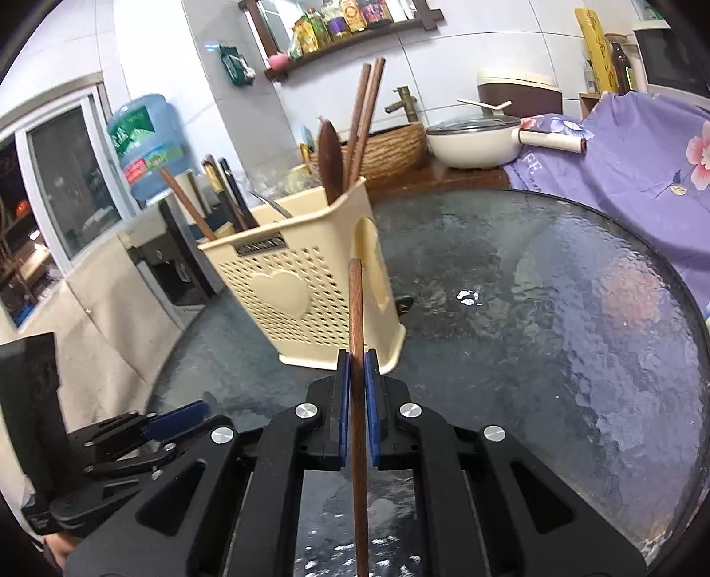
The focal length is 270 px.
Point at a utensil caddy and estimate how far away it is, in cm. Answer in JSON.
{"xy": [284, 269], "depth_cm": 19.3}
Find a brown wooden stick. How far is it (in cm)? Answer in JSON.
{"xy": [356, 507], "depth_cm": 9.0}
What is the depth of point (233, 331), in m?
0.39
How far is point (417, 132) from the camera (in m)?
0.70
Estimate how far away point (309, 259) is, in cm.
17.9
